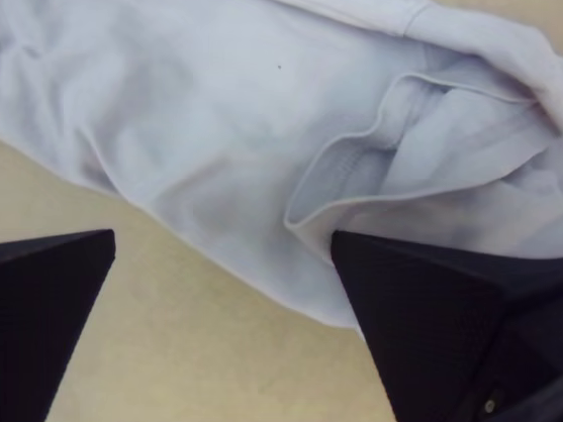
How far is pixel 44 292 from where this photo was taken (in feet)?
0.200

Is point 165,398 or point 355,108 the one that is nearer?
point 355,108

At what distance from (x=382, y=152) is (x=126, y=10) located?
13.1 cm

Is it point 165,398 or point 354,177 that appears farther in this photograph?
point 165,398

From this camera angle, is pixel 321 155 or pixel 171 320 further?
pixel 171 320

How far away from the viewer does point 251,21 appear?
5.23 inches

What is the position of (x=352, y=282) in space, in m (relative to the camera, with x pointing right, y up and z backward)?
(0.022, -0.022, -0.103)

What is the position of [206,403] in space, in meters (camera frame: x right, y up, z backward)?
(-0.039, -0.117, -0.182)

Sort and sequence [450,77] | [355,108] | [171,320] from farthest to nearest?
[171,320]
[355,108]
[450,77]

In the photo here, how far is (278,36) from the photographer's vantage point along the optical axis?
13.4cm

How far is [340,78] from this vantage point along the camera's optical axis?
0.135m

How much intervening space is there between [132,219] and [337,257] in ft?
0.348

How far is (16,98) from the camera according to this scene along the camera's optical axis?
128 mm

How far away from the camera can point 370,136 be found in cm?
12.5

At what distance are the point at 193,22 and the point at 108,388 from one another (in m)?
0.217

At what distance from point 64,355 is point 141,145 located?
92 mm

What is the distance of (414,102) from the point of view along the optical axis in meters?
0.119

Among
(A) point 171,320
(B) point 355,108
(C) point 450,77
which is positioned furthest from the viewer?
(A) point 171,320

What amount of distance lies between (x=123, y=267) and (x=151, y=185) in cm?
6.3

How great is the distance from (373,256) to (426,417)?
1.79 inches

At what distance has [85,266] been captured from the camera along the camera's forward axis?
8.0 cm

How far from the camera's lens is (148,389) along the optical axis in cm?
18.1

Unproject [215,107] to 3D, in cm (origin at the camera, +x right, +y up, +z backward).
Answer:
(-2.7, 4.3, -13.7)
